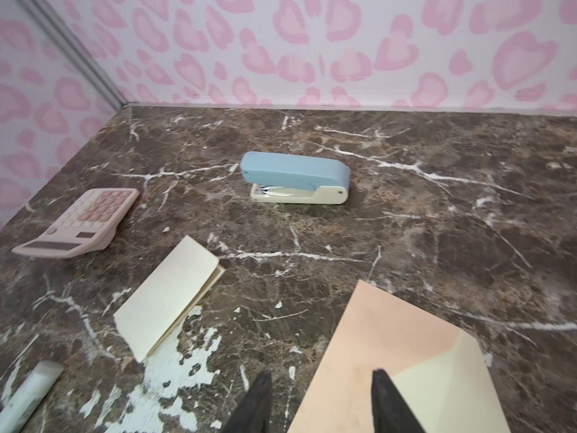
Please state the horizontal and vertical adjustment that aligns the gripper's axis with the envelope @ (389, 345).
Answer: right: 0.073 m, down: 0.131 m
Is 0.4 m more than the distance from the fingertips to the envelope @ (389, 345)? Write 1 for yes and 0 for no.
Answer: 1
